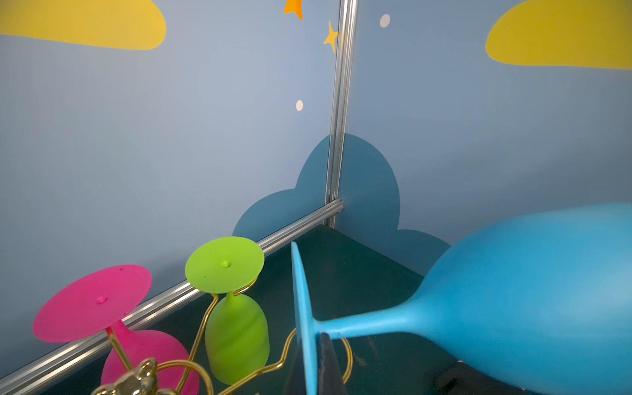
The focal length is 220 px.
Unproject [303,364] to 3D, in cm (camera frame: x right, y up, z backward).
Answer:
(-0.2, -4.1, -6.7)

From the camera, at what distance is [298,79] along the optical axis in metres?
0.556

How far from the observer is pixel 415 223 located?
26.63 inches

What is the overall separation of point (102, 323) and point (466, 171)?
2.237 ft

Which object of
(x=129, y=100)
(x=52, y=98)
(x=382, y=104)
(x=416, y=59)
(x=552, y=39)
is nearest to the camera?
(x=52, y=98)

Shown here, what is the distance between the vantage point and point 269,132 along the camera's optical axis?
550 mm

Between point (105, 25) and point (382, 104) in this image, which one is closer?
point (105, 25)

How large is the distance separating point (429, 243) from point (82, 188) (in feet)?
2.575

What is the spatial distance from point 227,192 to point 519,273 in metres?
0.526

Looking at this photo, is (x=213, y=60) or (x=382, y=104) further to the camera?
(x=382, y=104)

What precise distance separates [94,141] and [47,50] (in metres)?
0.102

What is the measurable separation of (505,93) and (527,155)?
12.6 centimetres

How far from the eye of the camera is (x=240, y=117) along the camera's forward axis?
480mm

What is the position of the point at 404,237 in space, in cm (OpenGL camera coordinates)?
(30.2, -5.6, -71.5)

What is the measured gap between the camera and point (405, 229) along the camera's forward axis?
0.705 metres

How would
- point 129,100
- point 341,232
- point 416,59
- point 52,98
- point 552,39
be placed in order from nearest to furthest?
point 52,98, point 129,100, point 552,39, point 416,59, point 341,232

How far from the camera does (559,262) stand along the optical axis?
0.080 m

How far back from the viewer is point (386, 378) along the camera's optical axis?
43.1 cm

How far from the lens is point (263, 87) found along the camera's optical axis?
1.621ft

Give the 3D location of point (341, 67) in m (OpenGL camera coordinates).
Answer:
(0.087, 0.403, -0.631)

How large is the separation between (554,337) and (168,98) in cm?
49.5

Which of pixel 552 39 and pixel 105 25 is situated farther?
pixel 552 39

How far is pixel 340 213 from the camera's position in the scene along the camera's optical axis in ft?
2.823
